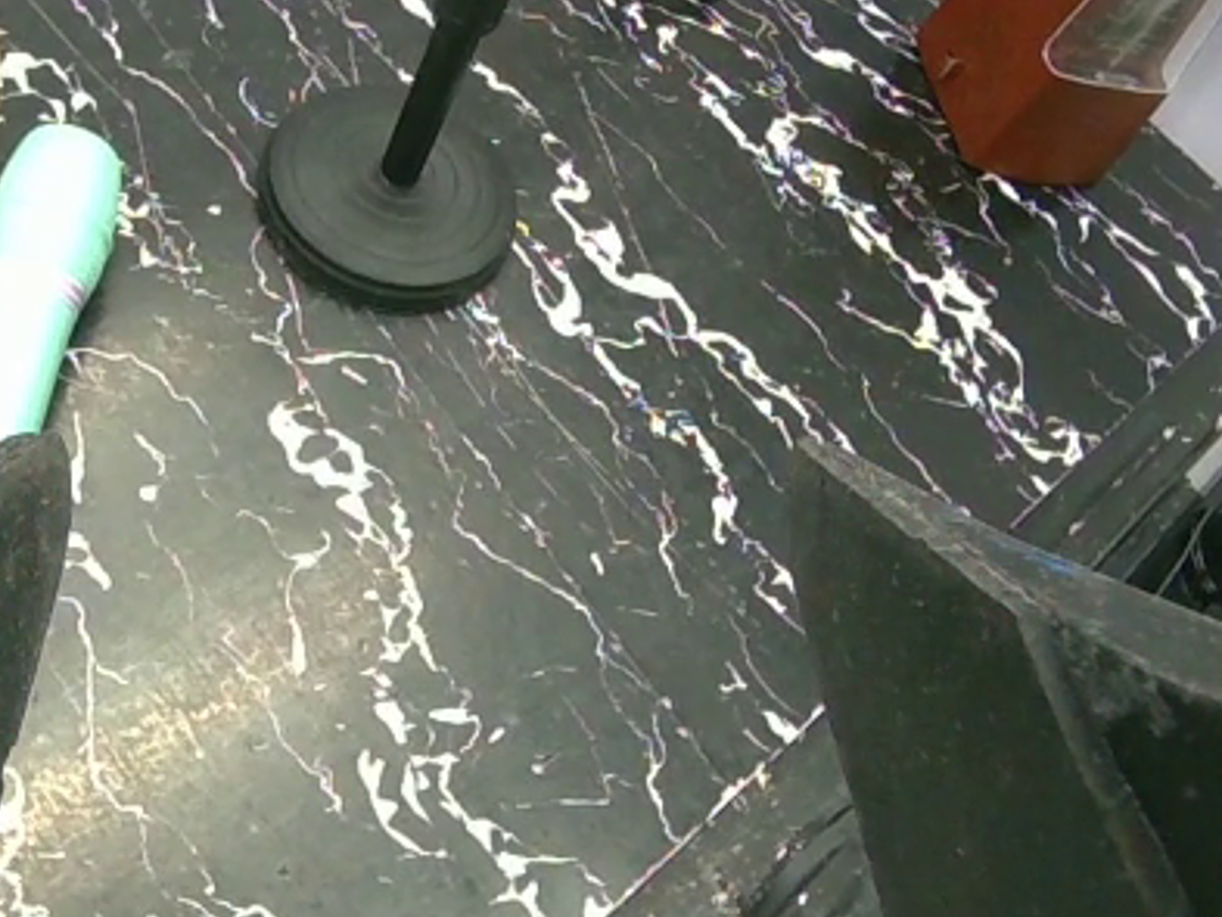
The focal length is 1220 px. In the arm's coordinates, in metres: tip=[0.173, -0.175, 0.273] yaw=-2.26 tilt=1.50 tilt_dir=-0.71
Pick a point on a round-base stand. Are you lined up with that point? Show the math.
Round-base stand: at (371, 240)
Spot straight below the gripper: (161, 884)
Offset right in the picture ≈ 0.048 m
Offset up in the picture ≈ 0.234 m
Picture right, in the arm's axes = (cos(yaw), sin(yaw)) = (cos(-2.26), sin(-2.26)) = (-0.636, -0.772)
Picture up, in the arm's axes = (-sin(yaw), cos(yaw)) = (0.772, -0.636)
Move = offset right × picture right + offset up × picture up = 0.048 × (-0.636, -0.772) + 0.234 × (0.772, -0.636) = (0.150, -0.186) m
New position = tip + move = (0.173, -0.175) + (0.150, -0.186) = (0.323, -0.361) m
Length of the move = √(0.150² + (-0.186)²) = 0.239 m
Lined up (within 0.02 m)? 0.239 ≥ 0.02, so no
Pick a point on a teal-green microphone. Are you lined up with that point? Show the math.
Teal-green microphone: at (51, 209)
Spot straight below the gripper: (161, 884)
Offset right in the picture ≈ -0.069 m
Offset up in the picture ≈ 0.201 m
Picture right, in the arm's axes = (cos(yaw), sin(yaw)) = (cos(-2.26), sin(-2.26)) = (-0.636, -0.772)
Picture up, in the arm's axes = (-sin(yaw), cos(yaw)) = (0.772, -0.636)
Move = offset right × picture right + offset up × picture up = -0.069 × (-0.636, -0.772) + 0.201 × (0.772, -0.636) = (0.199, -0.075) m
New position = tip + move = (0.173, -0.175) + (0.199, -0.075) = (0.372, -0.250) m
Length of the move = √(0.199² + (-0.075)²) = 0.213 m
Lined up (within 0.02 m)? 0.213 ≥ 0.02, so no
